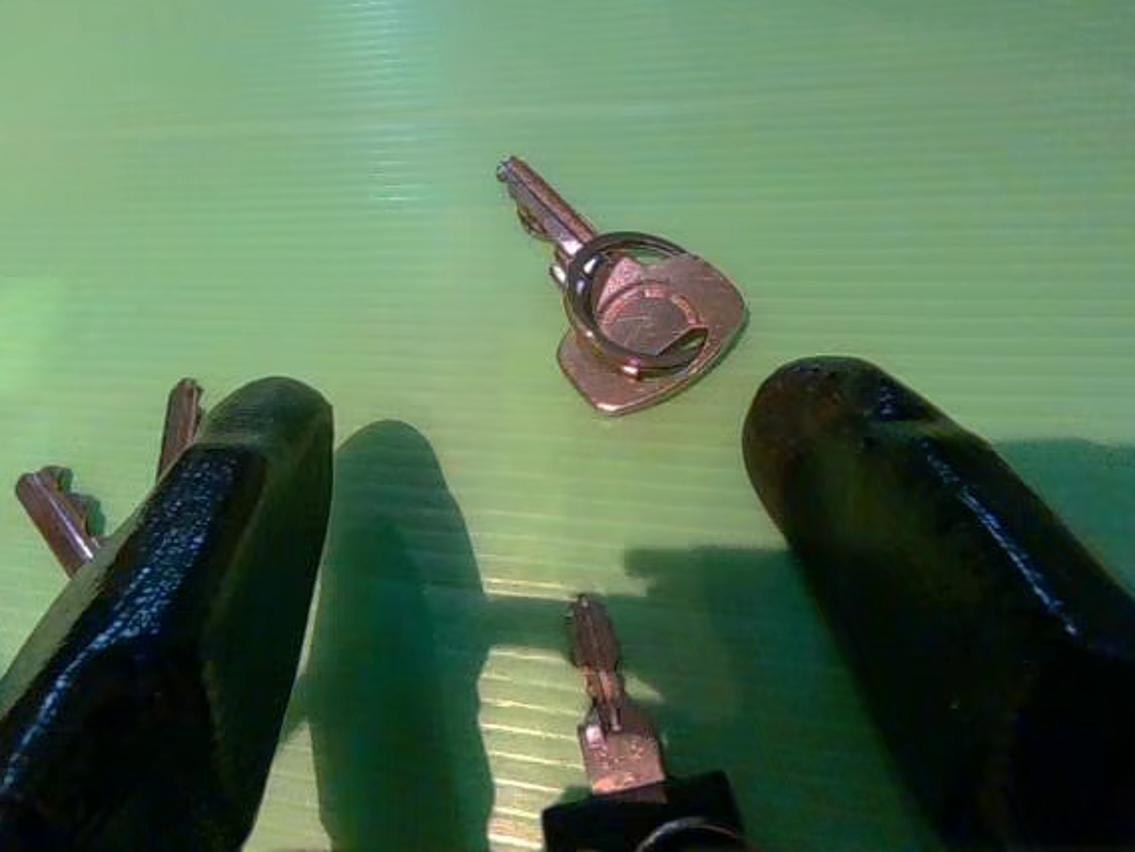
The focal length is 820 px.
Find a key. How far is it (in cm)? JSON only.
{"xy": [653, 324], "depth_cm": 11.1}
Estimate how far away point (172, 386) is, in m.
0.13
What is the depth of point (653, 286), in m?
0.11
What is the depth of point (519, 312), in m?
0.12
